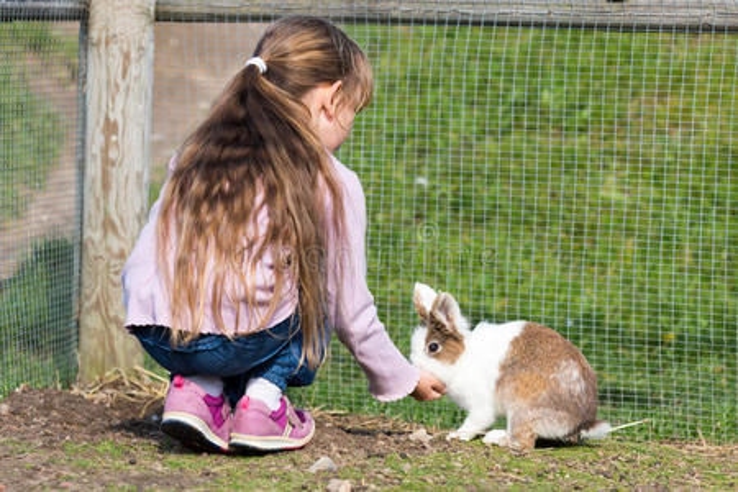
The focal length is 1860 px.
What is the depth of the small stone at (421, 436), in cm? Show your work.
Edge pixels: (413, 430), (427, 444)
Real size ≈ 7.0 cm
Apparent size = √((427 - 413)² + (444 - 430)²) = 20 px
Distance from the camera = focal length × real size / apparent size = 1860 × 7.0 / 20 = 651.0 cm
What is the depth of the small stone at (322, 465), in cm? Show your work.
Edge pixels: (308, 468), (337, 466)
Real size ≈ 8.5 cm
Apparent size = √((337 - 308)² + (468 - 466)²) = 29 px
Distance from the camera = focal length × real size / apparent size = 1860 × 8.5 / 29 = 545.2 cm
